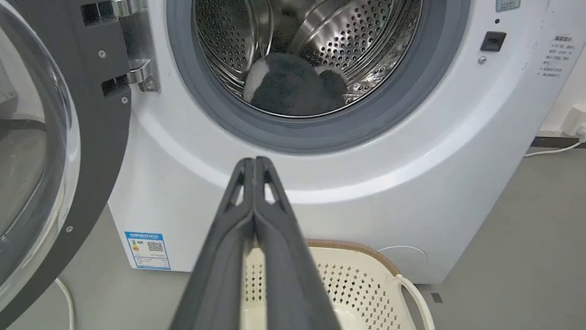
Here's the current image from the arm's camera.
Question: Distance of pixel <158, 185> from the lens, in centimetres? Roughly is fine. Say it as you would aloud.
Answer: Forty-four centimetres

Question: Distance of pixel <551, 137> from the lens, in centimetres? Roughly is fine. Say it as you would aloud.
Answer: One hundred seven centimetres

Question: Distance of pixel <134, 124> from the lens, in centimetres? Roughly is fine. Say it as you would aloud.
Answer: Thirty-eight centimetres

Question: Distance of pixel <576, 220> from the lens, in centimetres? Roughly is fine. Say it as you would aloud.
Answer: Eighty-four centimetres

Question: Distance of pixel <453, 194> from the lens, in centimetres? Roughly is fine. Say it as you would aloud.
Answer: Forty-seven centimetres

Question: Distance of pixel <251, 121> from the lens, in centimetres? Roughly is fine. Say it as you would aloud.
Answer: Forty-two centimetres

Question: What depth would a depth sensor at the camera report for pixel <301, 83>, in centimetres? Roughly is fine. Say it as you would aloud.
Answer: Fifty-three centimetres

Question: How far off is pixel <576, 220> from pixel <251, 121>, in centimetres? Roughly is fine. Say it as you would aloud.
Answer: Ninety-two centimetres

